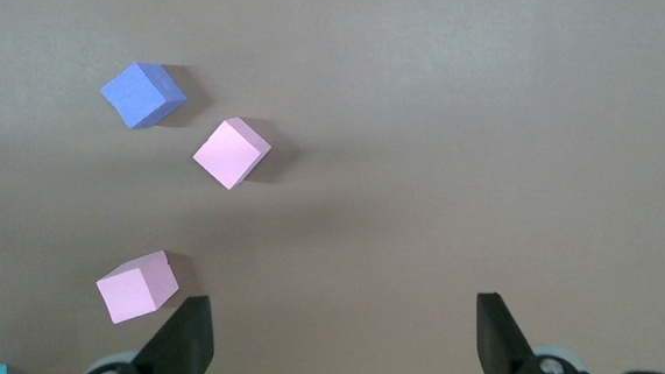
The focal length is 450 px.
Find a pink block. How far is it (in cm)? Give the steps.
Location: (234, 148)
Edge pixels: (212, 174), (251, 129)
Apparent size = sqrt((251 - 212)**2 + (174 - 129)**2) = 60 px
Real size ~ 7.1 cm
Depth = focal length * real size / apparent size = 450 * 7.1 / 60 = 53.2 cm
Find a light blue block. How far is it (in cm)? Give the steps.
Location: (143, 93)
Edge pixels: (119, 113), (168, 75)
Apparent size = sqrt((168 - 119)**2 + (113 - 75)**2) = 62 px
Real size ~ 7.5 cm
Depth = focal length * real size / apparent size = 450 * 7.5 / 62 = 54.4 cm
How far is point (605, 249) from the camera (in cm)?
60.5
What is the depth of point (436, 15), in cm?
57.6
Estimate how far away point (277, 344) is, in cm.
63.1
